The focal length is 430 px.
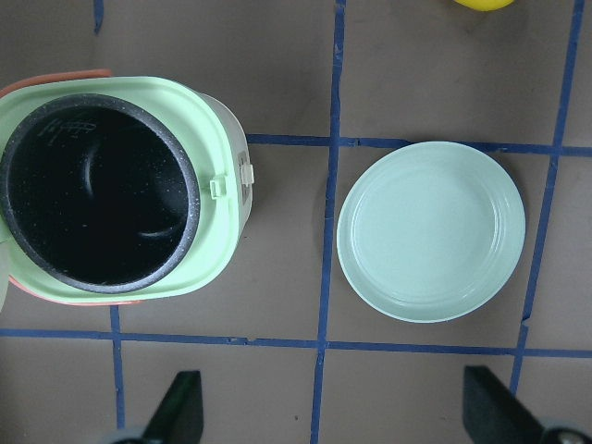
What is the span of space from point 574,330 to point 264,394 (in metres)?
0.382

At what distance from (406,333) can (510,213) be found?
0.594 ft

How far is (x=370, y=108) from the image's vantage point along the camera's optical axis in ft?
1.480

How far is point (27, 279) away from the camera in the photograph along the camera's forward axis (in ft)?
1.037

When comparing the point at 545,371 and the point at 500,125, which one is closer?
the point at 500,125

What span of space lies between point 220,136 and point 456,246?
0.994 ft

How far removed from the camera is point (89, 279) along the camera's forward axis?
12.20 inches

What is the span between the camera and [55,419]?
54.1 centimetres

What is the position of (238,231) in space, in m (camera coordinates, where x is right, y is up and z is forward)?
(-0.046, -0.009, 0.309)

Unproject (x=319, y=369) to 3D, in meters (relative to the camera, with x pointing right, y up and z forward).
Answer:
(0.022, -0.184, 0.522)

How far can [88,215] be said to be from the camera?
0.388m

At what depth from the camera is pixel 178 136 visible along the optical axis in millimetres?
292

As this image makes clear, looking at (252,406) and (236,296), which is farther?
(252,406)

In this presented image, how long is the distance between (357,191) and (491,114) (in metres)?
0.164

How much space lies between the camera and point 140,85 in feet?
0.950

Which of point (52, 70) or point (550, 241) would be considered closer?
point (52, 70)

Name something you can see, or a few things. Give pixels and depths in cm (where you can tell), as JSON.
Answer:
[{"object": "open pot", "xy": [97, 190], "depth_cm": 40.7}, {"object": "small latch button", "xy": [243, 175]}]

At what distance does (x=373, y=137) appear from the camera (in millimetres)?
458
